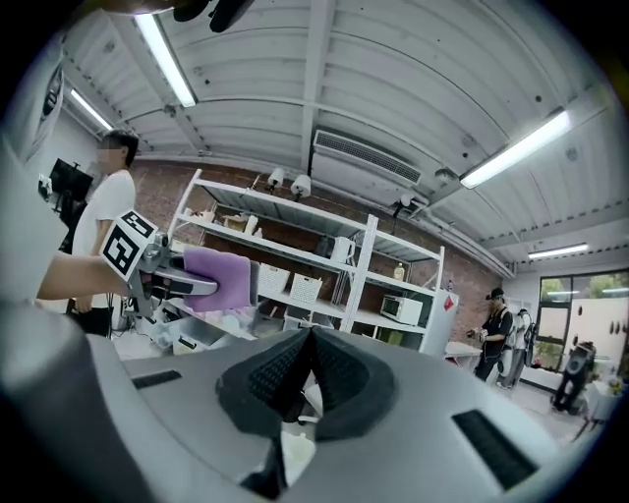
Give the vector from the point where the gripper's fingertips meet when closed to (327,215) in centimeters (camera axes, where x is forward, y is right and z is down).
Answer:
(125.2, 13.1, -41.5)

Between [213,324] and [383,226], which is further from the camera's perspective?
[383,226]

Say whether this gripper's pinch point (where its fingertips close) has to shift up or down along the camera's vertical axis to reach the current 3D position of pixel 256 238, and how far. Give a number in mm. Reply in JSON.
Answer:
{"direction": "up", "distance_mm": 196}

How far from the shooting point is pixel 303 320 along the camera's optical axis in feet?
3.78

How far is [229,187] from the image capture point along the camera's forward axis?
4.290 feet

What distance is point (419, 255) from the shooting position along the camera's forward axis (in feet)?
5.18

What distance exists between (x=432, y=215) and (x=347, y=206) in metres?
1.27

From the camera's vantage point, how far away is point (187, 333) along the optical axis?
93.2 cm

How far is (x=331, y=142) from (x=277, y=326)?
1882 millimetres

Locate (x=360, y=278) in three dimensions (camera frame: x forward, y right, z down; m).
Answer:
(1.316, 0.419, 0.223)

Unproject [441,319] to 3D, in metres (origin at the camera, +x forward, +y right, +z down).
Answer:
(1.379, 1.538, 0.793)

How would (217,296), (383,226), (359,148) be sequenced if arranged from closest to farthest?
1. (217,296)
2. (359,148)
3. (383,226)

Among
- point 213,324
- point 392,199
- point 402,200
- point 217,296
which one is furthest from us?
point 392,199

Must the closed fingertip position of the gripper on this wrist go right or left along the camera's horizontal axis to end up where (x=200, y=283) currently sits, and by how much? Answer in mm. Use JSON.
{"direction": "left", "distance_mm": 178}

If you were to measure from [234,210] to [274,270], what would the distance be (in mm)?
1250

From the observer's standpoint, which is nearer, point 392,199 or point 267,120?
point 267,120

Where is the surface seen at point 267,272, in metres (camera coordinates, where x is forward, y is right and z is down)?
(1.272, -0.413, 0.163)

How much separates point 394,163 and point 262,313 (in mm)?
2008

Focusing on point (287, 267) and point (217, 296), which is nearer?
point (217, 296)

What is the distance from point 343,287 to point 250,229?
132.2cm

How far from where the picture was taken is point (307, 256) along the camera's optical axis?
1285 millimetres

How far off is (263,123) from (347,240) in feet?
5.87

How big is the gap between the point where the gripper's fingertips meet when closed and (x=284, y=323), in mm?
1213

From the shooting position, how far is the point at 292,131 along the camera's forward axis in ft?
4.99

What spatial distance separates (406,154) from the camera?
1391mm

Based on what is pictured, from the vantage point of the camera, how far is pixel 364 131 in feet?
4.27

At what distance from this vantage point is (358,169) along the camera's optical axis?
1.55 meters
